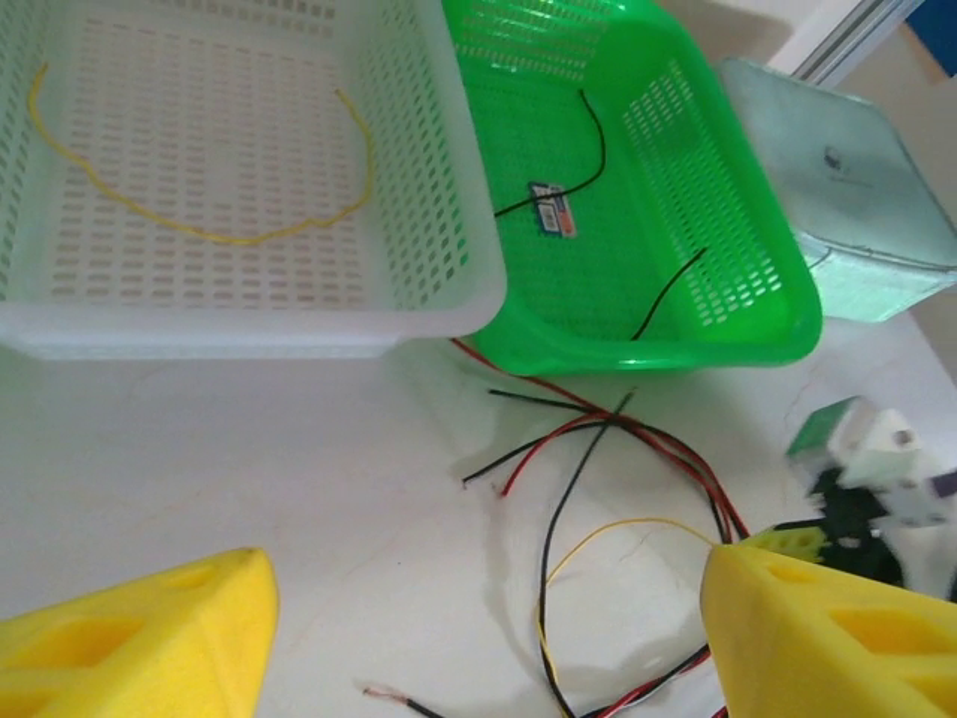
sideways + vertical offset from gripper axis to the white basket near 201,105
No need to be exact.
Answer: left by 20 centimetres, up by 5 centimetres
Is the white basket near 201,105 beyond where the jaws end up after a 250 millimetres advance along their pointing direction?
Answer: yes
